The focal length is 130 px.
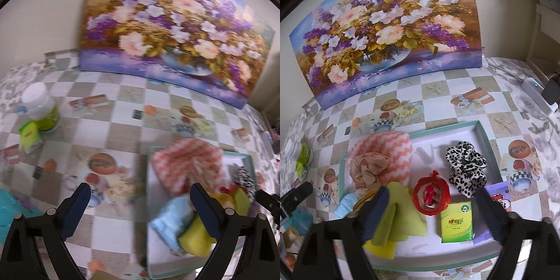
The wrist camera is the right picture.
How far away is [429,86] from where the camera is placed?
1.051ft

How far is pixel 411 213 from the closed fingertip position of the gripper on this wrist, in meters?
0.052

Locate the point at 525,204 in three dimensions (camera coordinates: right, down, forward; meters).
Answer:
(0.184, 0.110, 0.155)

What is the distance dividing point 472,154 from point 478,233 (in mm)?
123

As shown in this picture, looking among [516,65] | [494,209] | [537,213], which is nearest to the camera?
[494,209]

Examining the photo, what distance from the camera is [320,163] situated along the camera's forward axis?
1.004ft

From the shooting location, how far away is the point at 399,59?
0.319m

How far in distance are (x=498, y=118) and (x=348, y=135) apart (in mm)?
360

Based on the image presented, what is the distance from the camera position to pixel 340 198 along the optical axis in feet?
0.692

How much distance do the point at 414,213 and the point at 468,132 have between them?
0.560 ft

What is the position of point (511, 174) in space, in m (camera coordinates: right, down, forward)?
(0.160, 0.058, 0.187)

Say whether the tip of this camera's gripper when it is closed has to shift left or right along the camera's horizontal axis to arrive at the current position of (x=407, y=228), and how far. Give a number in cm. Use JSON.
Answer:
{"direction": "left", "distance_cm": 3.0}

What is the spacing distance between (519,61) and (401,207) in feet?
1.861

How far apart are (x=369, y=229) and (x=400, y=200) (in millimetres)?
73

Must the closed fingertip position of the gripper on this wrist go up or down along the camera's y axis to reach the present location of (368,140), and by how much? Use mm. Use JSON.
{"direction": "up", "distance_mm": 47}

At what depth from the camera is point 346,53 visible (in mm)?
287

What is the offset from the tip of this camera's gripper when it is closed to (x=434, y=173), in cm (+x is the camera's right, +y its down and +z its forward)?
(0.9, 0.3, 6.8)

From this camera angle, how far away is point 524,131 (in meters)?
0.214

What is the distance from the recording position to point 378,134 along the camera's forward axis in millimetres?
234

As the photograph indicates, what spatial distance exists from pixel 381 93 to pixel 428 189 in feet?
0.962

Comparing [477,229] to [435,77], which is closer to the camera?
[477,229]

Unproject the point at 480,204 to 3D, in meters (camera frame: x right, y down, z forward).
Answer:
(0.045, 0.048, 0.085)

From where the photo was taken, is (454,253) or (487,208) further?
(454,253)

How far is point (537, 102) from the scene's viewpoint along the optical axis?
22.9 cm

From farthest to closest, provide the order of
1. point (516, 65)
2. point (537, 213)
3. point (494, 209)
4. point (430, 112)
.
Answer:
point (516, 65)
point (430, 112)
point (537, 213)
point (494, 209)

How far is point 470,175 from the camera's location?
0.553 feet
